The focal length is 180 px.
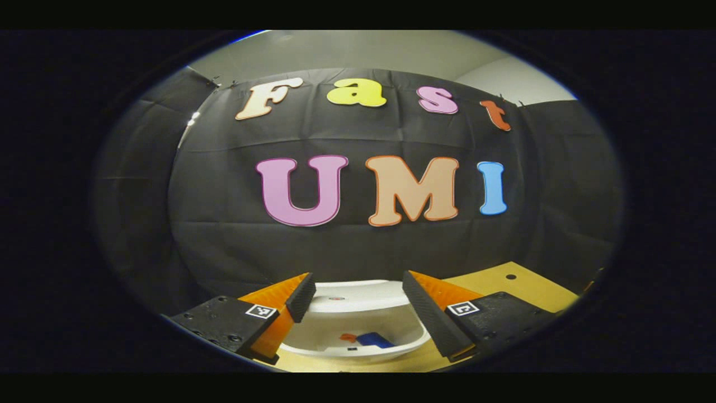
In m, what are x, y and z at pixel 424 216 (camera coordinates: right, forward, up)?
(0.243, 0.611, -0.056)

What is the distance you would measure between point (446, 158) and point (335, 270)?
63.0 cm

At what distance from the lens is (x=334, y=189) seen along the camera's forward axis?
58.2 cm

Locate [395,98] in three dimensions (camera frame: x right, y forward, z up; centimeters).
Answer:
(15.1, 58.8, 48.3)

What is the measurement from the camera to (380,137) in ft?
1.881

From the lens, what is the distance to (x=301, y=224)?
1.923ft

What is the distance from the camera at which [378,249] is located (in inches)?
24.30

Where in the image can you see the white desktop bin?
(358,352)

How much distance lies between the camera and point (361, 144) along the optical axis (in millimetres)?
570

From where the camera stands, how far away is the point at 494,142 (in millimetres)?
561

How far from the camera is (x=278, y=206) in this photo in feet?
1.881

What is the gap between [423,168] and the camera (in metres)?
0.582

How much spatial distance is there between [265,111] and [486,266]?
1276 millimetres

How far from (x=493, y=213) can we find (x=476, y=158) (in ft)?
0.898

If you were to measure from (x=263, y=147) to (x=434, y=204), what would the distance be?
0.672m
